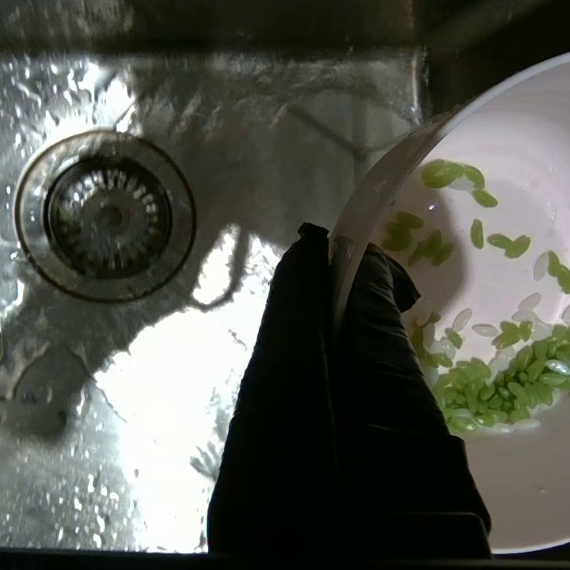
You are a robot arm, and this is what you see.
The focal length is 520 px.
the round drain at pixel (104,207) width (real) (inches): 4.5
range to the round drain at pixel (104,207) (inches): 13.8
